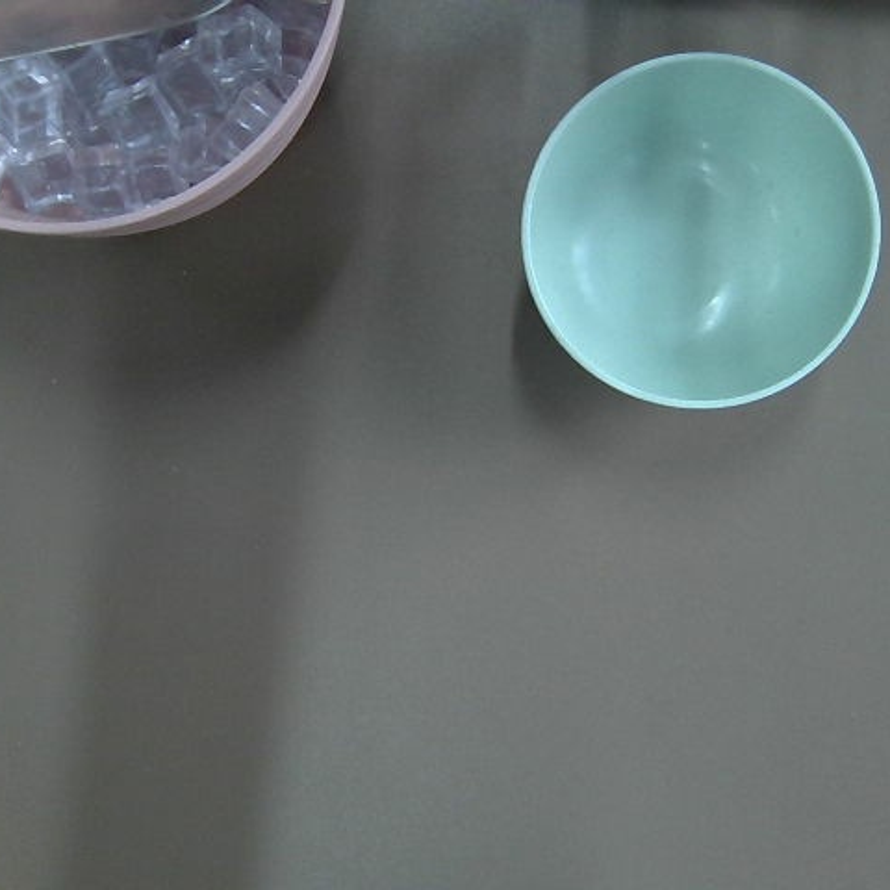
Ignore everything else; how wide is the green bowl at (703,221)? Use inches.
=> I'd put it at 5.4 inches.
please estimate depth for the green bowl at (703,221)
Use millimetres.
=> I'd say 378 millimetres.
